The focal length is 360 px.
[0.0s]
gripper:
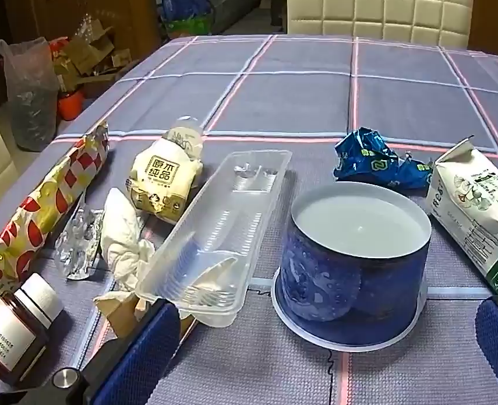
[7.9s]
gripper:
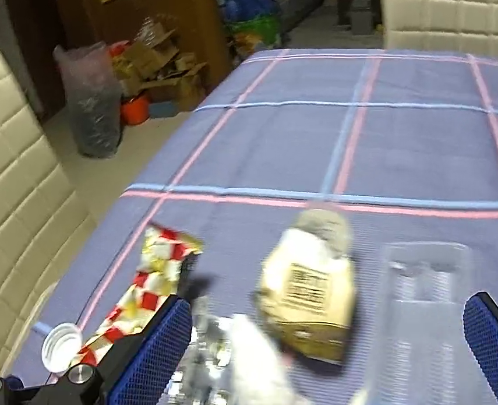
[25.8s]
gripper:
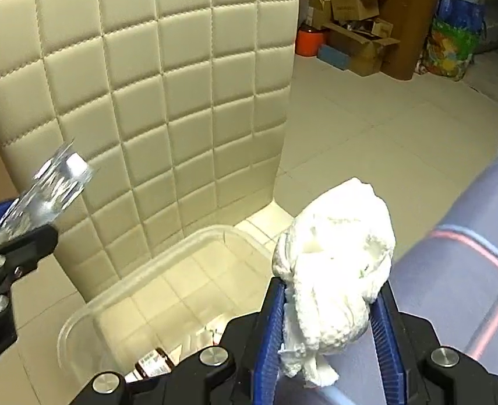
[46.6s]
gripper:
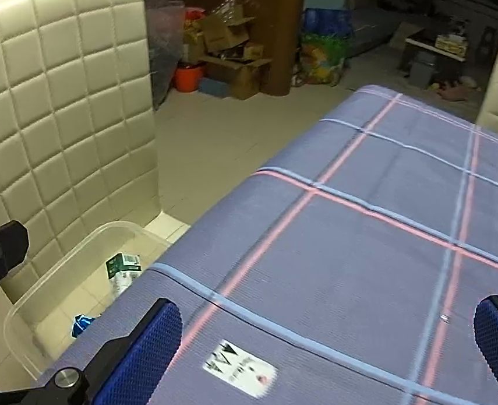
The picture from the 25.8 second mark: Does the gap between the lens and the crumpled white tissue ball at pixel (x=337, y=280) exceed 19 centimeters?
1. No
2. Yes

1

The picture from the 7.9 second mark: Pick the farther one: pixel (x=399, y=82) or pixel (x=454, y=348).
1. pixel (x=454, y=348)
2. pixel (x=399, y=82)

2

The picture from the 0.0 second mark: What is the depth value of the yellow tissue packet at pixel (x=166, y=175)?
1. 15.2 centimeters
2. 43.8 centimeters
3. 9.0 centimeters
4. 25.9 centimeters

4

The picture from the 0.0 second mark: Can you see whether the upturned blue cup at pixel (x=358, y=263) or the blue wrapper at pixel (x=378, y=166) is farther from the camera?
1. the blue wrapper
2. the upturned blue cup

1

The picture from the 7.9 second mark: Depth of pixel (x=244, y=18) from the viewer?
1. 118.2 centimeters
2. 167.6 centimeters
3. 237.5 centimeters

3

